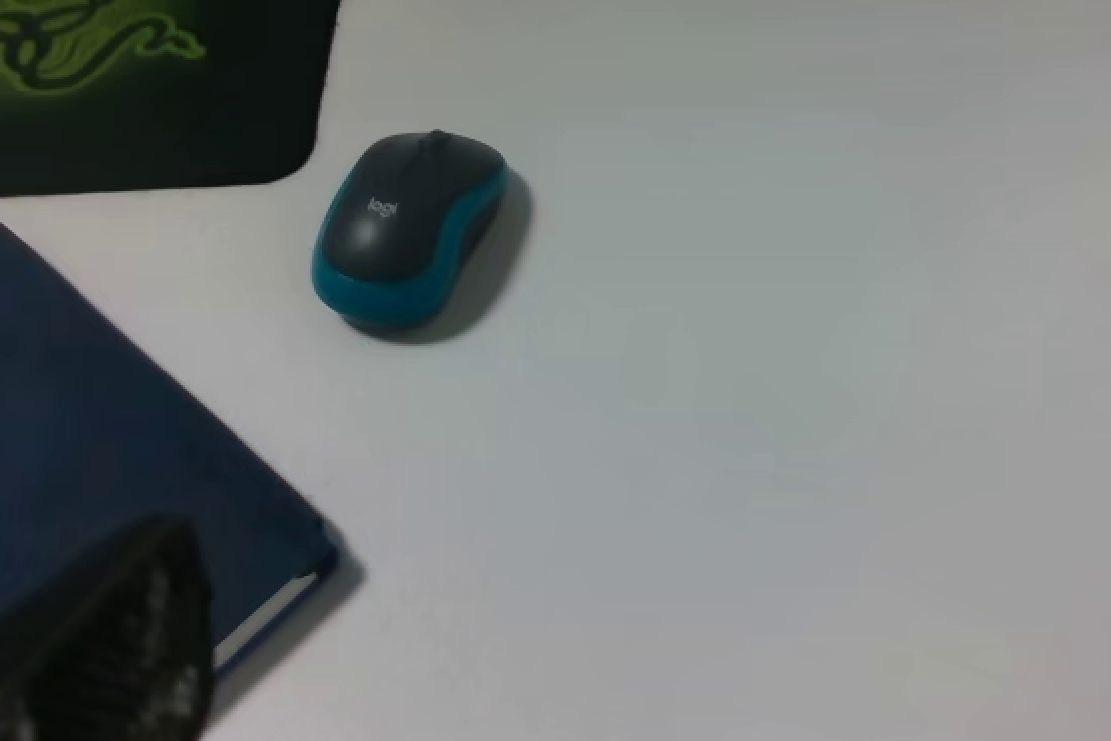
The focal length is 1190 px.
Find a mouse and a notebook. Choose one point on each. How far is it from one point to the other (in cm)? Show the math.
Mouse: pixel (410, 227), depth: about 43.1 cm
Notebook: pixel (108, 424), depth: about 42.0 cm
Difference in the image plane: about 12.4 cm
Depth difference = 43.1 - 42.0 = 1.1 cm
Total distance = sqrt(difference in the image plane^2 + depth difference^2) = sqrt(12.4^2 + 1.1^2) = 12.4 cm
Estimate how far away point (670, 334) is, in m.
0.438
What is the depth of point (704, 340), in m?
0.436
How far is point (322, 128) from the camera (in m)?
0.509
